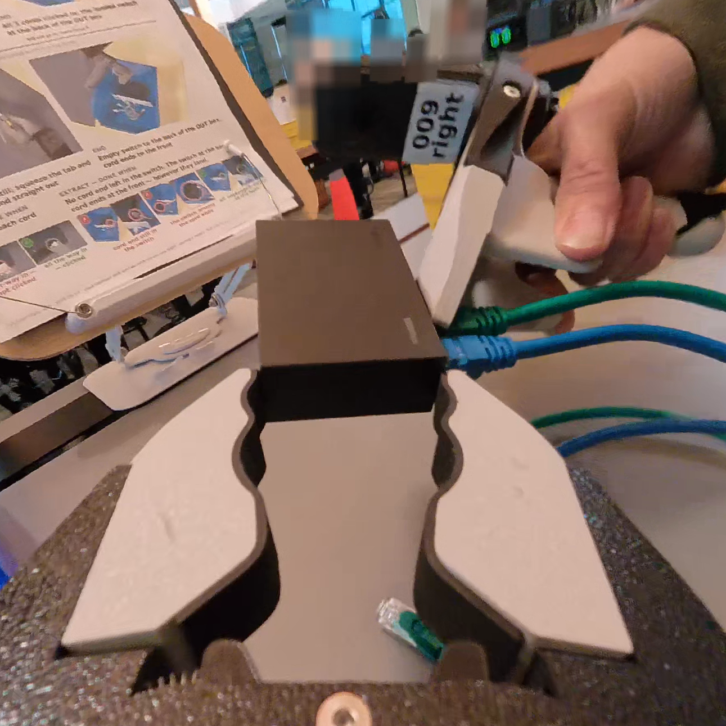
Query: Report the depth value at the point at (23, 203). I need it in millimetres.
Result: 358 mm.
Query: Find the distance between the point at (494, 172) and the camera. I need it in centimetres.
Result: 16.6 cm.
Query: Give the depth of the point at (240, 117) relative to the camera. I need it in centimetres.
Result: 47.3 cm.
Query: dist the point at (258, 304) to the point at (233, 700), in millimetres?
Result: 108 mm.
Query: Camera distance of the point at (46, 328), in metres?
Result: 0.344 m.
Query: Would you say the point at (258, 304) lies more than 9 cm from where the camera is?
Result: Yes.
